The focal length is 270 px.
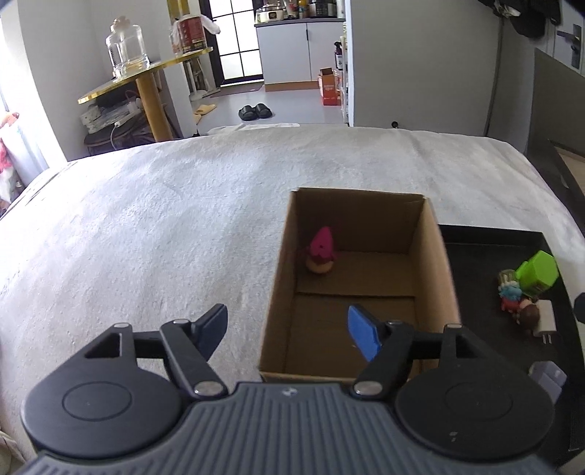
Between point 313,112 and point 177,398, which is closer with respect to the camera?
point 177,398

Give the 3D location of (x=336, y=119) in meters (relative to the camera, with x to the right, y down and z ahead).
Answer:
(0.339, -0.893, 1.785)

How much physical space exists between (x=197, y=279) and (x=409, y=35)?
60.56 inches

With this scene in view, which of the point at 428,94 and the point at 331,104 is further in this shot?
the point at 331,104

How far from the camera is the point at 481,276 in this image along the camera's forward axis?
295 millimetres

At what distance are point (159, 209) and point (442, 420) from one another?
1.732 feet

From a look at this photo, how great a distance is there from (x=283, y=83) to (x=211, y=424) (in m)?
2.84

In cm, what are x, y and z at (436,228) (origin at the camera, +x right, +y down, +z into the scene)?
(14.6, -1.6, 24.1)

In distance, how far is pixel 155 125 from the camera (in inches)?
35.92

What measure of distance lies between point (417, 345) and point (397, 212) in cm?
22.2

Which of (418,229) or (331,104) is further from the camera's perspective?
(331,104)

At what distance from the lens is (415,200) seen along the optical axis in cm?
26.9

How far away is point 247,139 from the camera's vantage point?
2.104ft

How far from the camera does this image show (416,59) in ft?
3.64

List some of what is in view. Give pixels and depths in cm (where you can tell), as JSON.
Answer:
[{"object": "open cardboard box", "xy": [278, 292], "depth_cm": 21.4}, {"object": "white plug", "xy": [544, 318]}, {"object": "white bed cover", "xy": [164, 226], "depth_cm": 43.8}, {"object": "gold round table", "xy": [146, 73], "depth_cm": 61.3}]

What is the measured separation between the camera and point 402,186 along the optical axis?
456 mm

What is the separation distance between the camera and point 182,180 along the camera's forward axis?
0.55 m

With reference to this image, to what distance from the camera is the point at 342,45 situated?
133.9 centimetres
